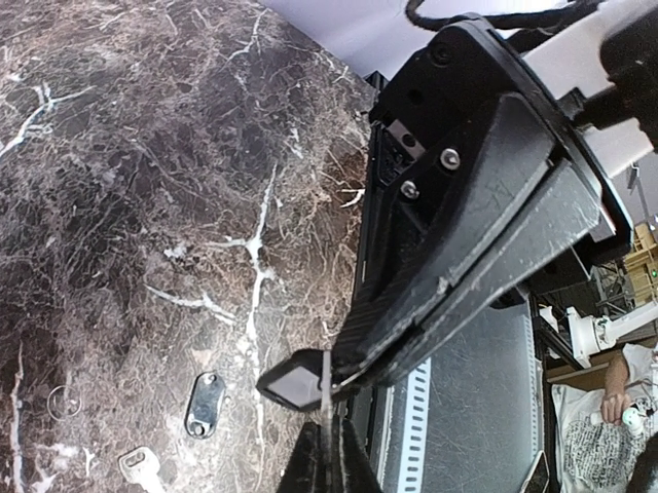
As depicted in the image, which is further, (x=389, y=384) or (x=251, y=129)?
(x=251, y=129)

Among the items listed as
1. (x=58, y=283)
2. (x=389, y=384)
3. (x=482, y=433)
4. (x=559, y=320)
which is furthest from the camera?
(x=559, y=320)

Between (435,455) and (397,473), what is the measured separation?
0.07 meters

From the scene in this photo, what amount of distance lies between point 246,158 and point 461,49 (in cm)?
26.8

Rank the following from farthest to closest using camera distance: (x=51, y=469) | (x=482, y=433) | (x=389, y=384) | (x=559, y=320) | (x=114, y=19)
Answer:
(x=559, y=320), (x=482, y=433), (x=114, y=19), (x=51, y=469), (x=389, y=384)

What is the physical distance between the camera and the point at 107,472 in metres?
0.16

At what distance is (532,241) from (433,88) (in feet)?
0.20

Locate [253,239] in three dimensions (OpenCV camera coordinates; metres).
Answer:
(-0.057, -0.007, 0.296)

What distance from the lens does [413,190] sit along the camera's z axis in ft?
0.37

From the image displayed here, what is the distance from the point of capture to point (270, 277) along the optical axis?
0.962ft

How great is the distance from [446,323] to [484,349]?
0.47 m

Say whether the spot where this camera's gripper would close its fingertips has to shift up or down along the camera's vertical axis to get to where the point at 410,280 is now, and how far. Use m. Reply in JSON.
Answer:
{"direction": "up", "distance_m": 0.047}

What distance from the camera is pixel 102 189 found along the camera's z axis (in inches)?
8.84

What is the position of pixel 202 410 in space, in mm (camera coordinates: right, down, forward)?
(-80, 110, 213)

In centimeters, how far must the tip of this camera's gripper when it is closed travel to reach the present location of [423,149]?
10.4

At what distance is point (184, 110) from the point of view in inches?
11.83

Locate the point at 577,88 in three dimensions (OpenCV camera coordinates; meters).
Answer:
(0.081, -0.050, 0.083)

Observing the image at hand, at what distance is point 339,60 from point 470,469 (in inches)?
25.57

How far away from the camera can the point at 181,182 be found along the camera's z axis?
272 mm

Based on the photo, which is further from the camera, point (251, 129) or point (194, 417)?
point (251, 129)

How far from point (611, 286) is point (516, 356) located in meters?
6.79

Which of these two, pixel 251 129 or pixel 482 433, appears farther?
pixel 482 433

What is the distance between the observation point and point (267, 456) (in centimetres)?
22.6

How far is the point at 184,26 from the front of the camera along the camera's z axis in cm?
34.2

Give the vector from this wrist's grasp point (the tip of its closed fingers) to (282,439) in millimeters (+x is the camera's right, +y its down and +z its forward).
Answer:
(-32, 90, 147)

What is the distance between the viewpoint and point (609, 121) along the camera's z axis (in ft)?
0.24

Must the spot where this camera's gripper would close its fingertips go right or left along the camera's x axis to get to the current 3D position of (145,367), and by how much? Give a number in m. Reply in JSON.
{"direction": "left", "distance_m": 0.116}
